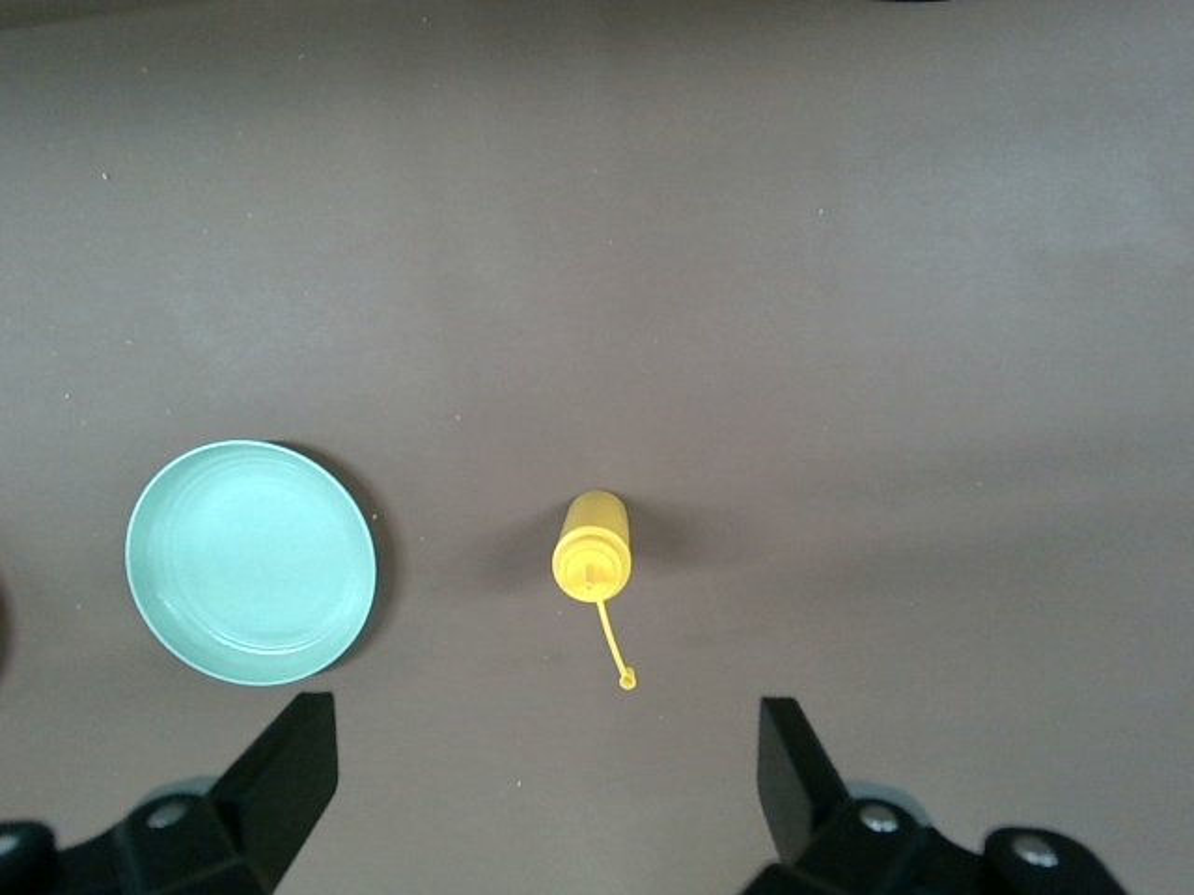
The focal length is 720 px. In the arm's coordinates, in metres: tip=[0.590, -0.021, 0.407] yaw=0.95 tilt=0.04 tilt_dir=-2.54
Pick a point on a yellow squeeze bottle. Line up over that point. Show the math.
Yellow squeeze bottle: pixel (596, 545)
Spot straight below the gripper: (601, 472)
Gap right in the image ≈ 0.001 m
Gap up in the image ≈ -0.024 m
Image right, in the arm's axes = (cos(yaw), sin(yaw)) = (cos(0.95), sin(0.95)) = (0.582, 0.813)
Image up, in the arm's axes = (-sin(yaw), cos(yaw)) = (-0.813, 0.582)
Move = gap right × image right + gap up × image up = 0.001 × (0.582, 0.813) + (-0.024) × (-0.813, 0.582) = (0.020, -0.013) m
Target = tip + move = (0.590, -0.021) + (0.020, -0.013) = (0.610, -0.034) m
Distance to move = √(0.020² + (-0.013)²) = 0.024 m
Lined up before moving (within 0.02 m)? 0.024 ≥ 0.02, so no
